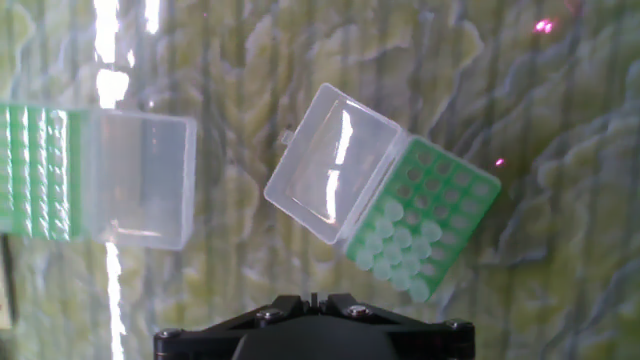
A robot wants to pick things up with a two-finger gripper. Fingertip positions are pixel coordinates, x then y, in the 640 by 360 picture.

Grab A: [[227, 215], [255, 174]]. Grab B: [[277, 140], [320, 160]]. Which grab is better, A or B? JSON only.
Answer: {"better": "B", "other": "misses"}

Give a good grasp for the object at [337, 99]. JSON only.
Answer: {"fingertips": [[286, 133], [318, 151]]}

